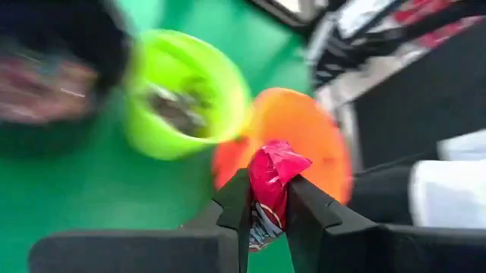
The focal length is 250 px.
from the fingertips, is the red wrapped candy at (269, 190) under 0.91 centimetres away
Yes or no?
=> no
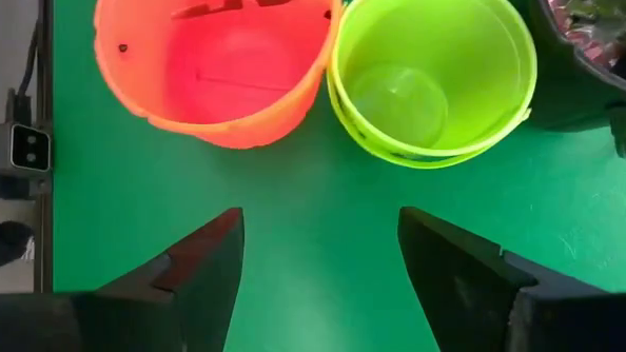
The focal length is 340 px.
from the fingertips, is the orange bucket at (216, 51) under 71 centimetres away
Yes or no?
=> yes
